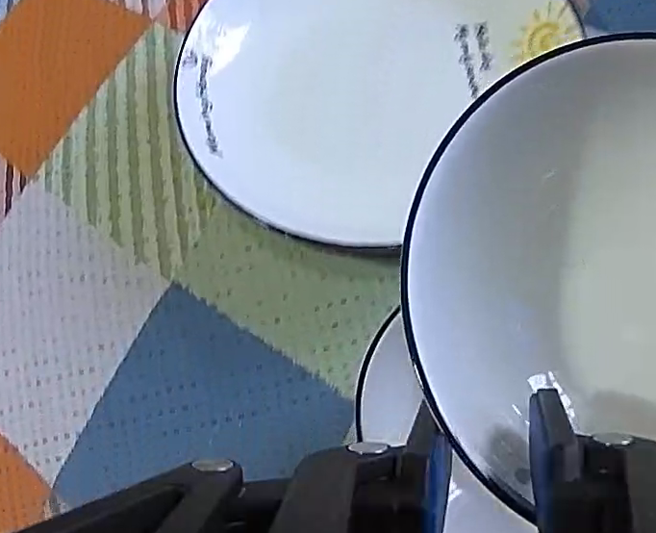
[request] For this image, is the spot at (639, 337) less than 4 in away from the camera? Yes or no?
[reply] no
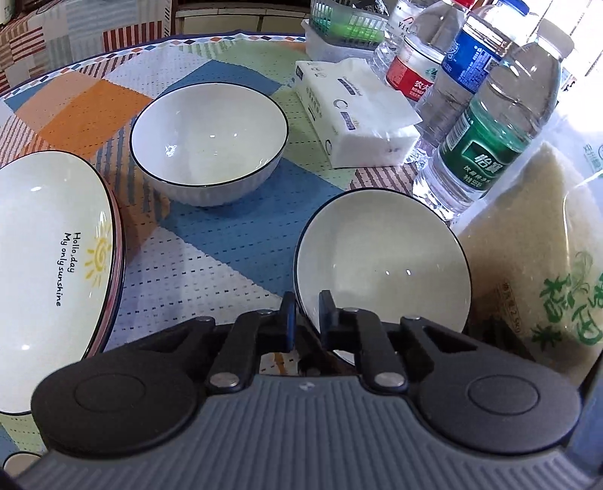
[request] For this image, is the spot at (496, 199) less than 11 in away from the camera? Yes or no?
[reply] yes
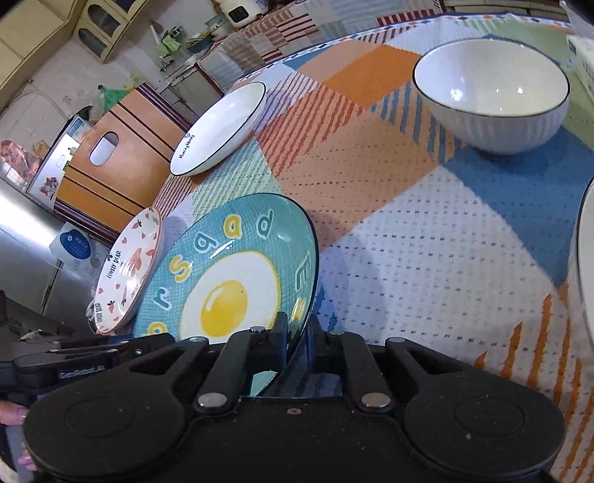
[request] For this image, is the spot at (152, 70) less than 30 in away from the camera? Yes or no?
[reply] no
